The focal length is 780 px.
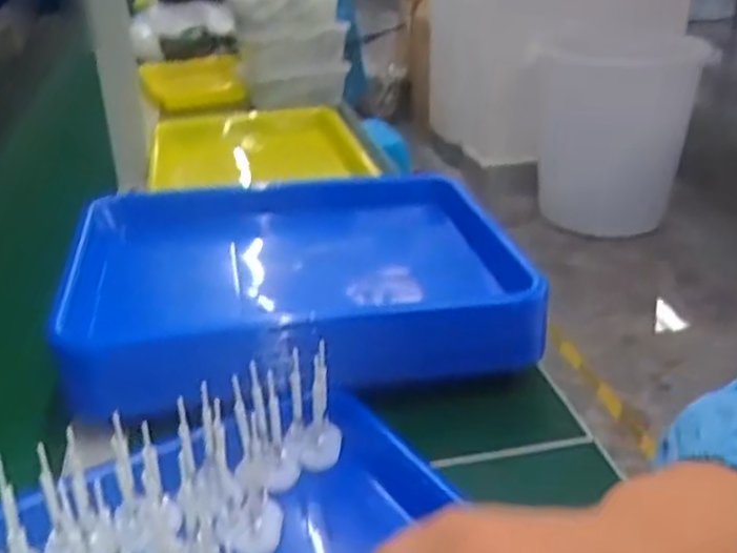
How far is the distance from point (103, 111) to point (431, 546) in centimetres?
68.7

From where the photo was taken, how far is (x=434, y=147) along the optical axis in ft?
9.329

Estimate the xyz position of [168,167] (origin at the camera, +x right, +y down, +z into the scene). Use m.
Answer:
(-0.326, -0.178, 1.267)

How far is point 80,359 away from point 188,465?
0.101 m

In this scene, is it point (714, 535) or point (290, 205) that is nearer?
point (714, 535)

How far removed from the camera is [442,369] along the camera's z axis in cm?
52.6

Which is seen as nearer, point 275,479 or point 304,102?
point 275,479

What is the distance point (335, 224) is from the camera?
71.4cm

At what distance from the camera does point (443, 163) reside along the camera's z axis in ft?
9.562

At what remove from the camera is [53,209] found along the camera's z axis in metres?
0.895

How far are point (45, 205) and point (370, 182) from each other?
0.410 metres

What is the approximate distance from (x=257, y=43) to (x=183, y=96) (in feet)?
0.796

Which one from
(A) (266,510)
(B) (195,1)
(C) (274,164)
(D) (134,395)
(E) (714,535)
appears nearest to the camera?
(E) (714,535)

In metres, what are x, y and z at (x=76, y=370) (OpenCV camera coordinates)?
(-0.181, 0.058, 0.481)

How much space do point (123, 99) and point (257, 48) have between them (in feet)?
1.276

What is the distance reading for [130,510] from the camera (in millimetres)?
415

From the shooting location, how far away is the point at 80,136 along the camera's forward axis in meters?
0.848

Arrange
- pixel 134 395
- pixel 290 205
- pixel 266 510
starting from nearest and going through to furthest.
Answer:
pixel 266 510 < pixel 134 395 < pixel 290 205

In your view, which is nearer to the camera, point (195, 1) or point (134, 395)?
point (134, 395)

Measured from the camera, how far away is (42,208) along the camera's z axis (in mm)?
896

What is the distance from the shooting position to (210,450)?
444 millimetres

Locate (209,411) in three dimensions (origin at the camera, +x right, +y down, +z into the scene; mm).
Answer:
(-90, 77, 441)

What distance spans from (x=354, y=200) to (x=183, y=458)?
1.107 feet
